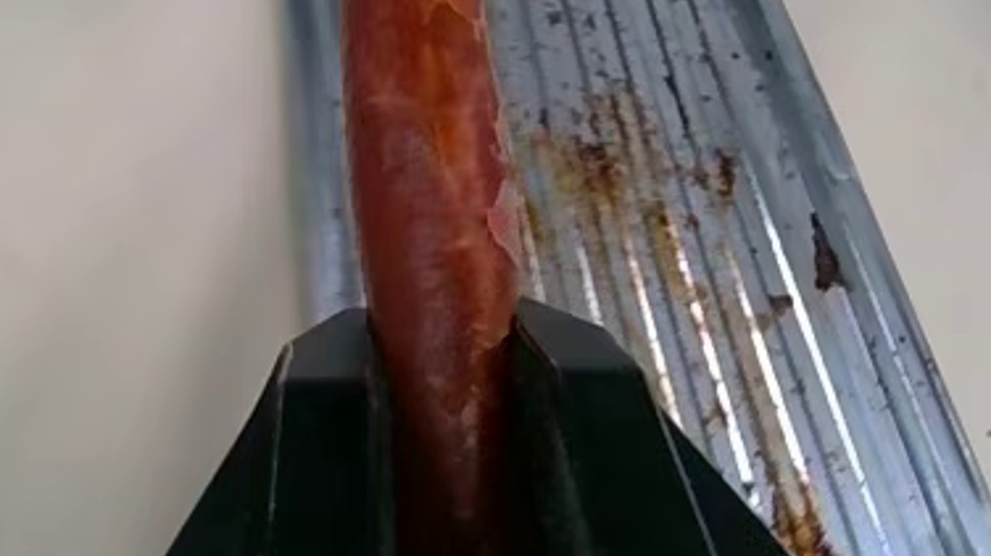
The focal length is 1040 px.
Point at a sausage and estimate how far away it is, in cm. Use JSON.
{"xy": [423, 133], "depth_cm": 9.2}
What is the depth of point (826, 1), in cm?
28.8
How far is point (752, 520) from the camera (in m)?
0.067
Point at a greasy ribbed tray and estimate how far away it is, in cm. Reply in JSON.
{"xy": [699, 217], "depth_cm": 25.0}
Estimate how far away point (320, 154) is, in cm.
25.1
